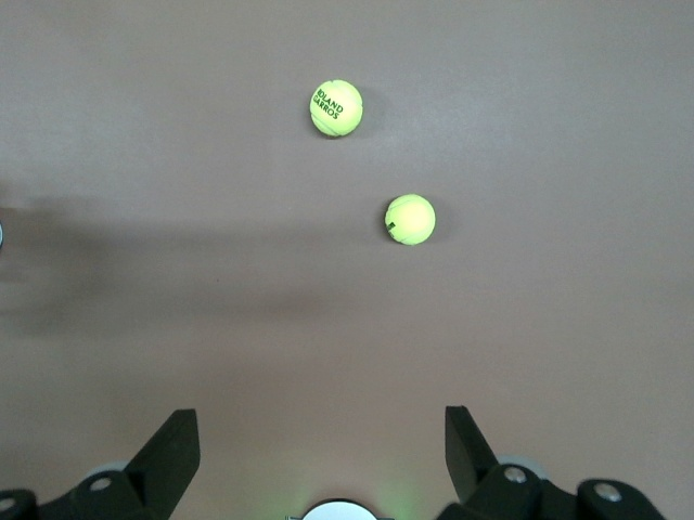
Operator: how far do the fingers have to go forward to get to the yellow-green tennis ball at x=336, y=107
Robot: 37.9 centimetres
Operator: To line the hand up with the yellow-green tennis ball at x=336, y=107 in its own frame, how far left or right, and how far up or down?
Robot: left: 0.1 centimetres, up: 20.7 centimetres
